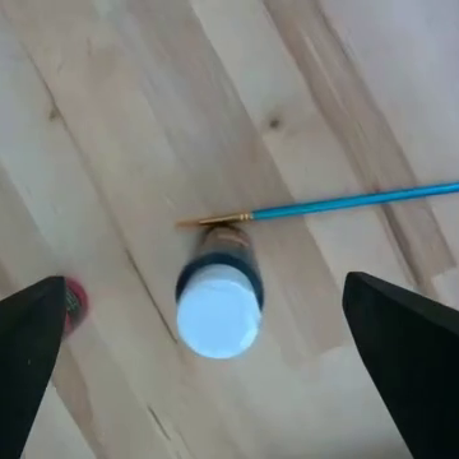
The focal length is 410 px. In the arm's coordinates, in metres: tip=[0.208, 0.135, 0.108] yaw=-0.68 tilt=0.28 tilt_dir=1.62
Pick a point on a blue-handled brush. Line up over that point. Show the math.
Blue-handled brush: at (378, 198)
Spot straight below the gripper: (224, 268)
Offset right in the image: about 0.072 m
Offset up in the image: about 0.017 m
Image right, in the arm's axes = (cos(yaw), sin(yaw)) = (cos(-0.68), sin(-0.68)) = (0.778, -0.629)
Image up, in the arm's axes = (-sin(yaw), cos(yaw)) = (0.629, 0.778)
Move = offset right * image right + offset up * image up = 0.072 * (0.778, -0.629) + 0.017 * (0.629, 0.778) = (0.067, -0.032) m
Target = tip + move = (0.208, 0.135) + (0.067, -0.032) = (0.275, 0.103) m
Distance to move = sqrt(0.067^2 + (-0.032)^2) = 0.074 m
Already lined up (within 0.02 m)? 0.074 >= 0.02, so no
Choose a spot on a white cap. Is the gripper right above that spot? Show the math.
White cap: at (219, 310)
Spot straight below the gripper: (224, 268)
Offset right in the image: about 0.000 m
Offset up in the image: about -0.011 m
Image right, in the arm's axes = (cos(yaw), sin(yaw)) = (cos(-0.68), sin(-0.68)) = (0.778, -0.629)
Image up, in the arm's axes = (-sin(yaw), cos(yaw)) = (0.629, 0.778)
Move = offset right * image right + offset up * image up = 0.000 * (0.778, -0.629) + (-0.011) * (0.629, 0.778) = (-0.007, -0.009) m
Target = tip + move = (0.208, 0.135) + (-0.007, -0.009) = (0.201, 0.126) m
Distance to move = sqrt((-0.007)^2 + (-0.009)^2) = 0.011 m
Lined up (within 0.02 m)? 0.011 < 0.02, so yes
